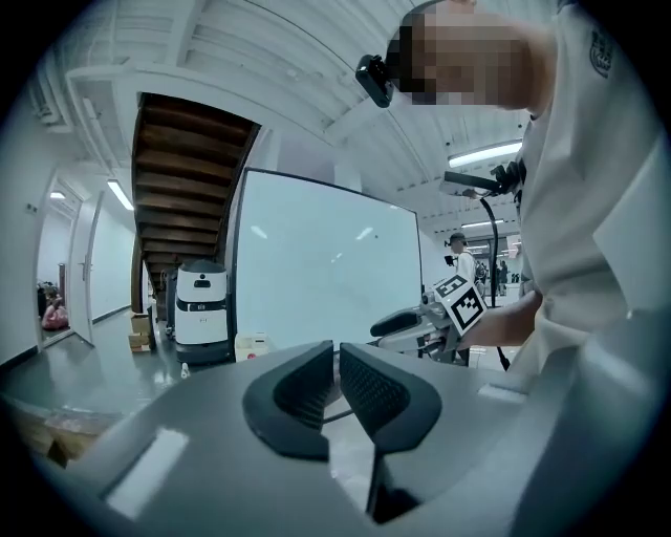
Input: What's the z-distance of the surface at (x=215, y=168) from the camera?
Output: 137.9 cm
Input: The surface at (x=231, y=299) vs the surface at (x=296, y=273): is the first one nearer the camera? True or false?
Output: true
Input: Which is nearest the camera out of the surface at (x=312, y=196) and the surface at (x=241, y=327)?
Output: the surface at (x=241, y=327)
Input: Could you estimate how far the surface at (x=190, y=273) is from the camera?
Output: 120.6 cm
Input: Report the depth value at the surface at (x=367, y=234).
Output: 89.2 cm
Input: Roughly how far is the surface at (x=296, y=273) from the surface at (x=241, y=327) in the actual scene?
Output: 33.1 cm
